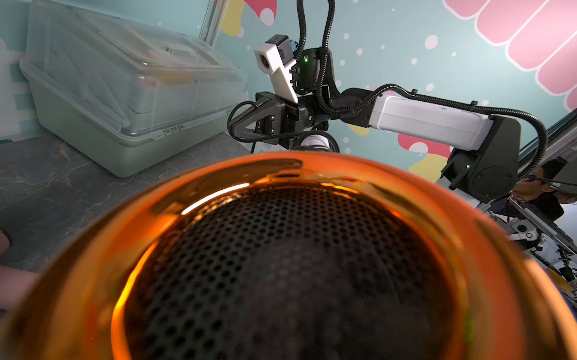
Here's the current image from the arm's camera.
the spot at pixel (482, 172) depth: 0.330 m
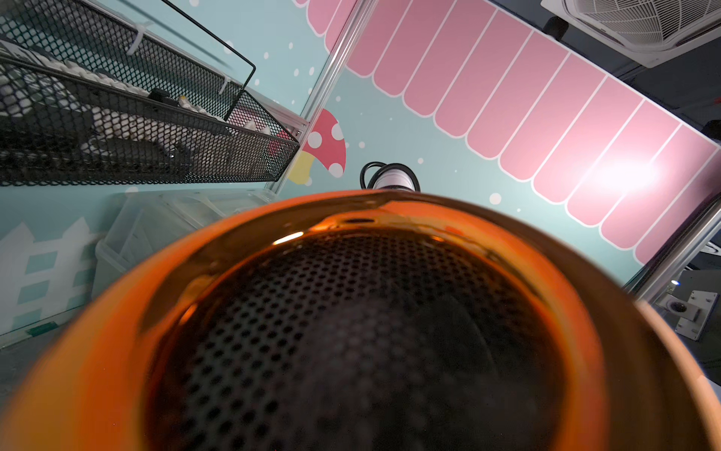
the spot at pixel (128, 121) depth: 0.213 m
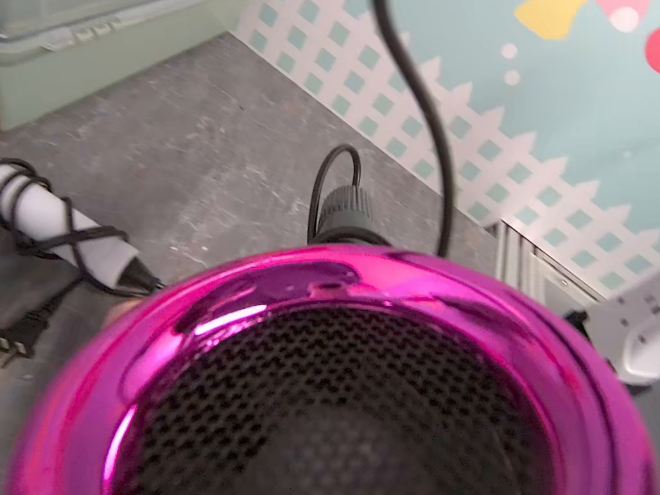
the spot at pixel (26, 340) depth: 0.319 m
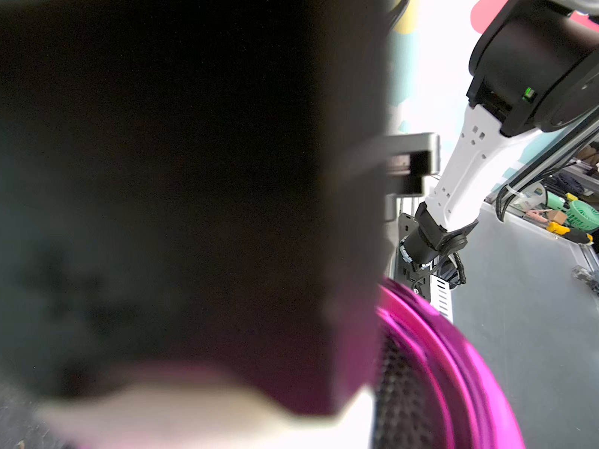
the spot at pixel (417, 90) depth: 0.609 m
